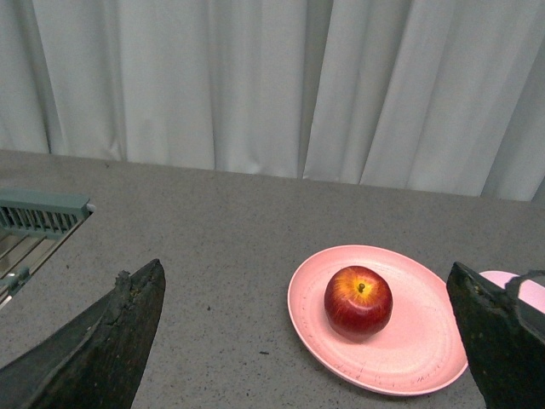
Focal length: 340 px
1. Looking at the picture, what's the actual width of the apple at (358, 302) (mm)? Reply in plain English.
The estimated width of the apple at (358, 302) is 75 mm.
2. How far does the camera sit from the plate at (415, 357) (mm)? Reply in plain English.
The plate at (415, 357) lies at roughly 394 mm from the camera.
